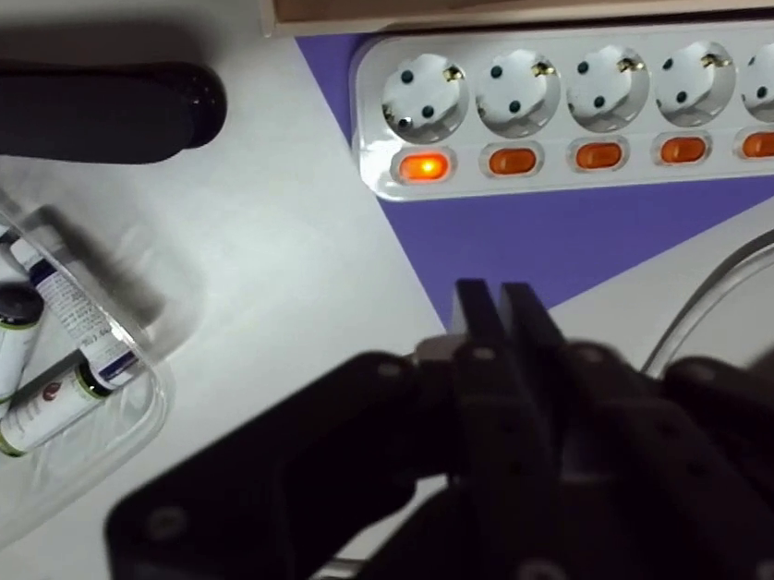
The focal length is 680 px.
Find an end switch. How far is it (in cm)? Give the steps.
Pixel: (423, 165)
Edge pixels: (398, 167), (449, 167)
Size in the image = 449 − 398 = 51 px
Actual size ≈ 2.3 cm
Depth = focal length × actual size ÷ size in the image = 680 × 2.3 ÷ 51 = 30.7 cm
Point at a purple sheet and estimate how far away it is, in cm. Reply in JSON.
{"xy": [558, 237], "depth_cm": 37.2}
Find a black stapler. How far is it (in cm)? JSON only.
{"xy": [58, 111], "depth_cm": 26.5}
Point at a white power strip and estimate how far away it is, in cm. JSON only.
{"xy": [653, 126], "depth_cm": 31.4}
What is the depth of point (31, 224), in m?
0.328
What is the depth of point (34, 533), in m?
0.392
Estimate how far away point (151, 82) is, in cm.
26.9
